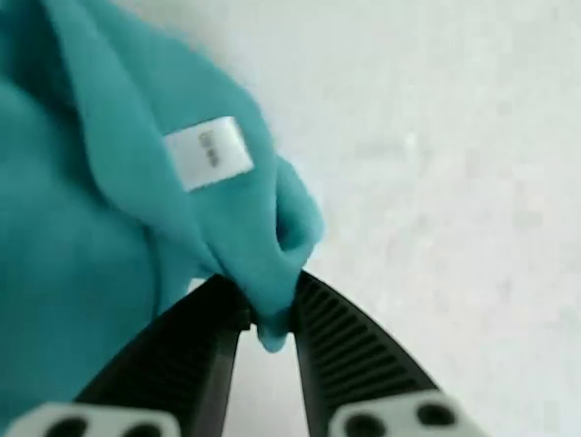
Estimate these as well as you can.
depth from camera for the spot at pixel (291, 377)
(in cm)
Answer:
Around 20.2 cm.
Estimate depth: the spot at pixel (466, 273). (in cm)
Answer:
About 18.0 cm from the camera.
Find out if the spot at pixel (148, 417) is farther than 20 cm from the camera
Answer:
no
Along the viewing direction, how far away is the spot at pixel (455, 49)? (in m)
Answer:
The spot at pixel (455, 49) sits about 0.144 m away.
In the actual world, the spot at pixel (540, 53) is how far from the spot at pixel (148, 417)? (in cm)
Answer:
15.3 cm
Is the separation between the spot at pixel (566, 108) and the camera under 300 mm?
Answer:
yes
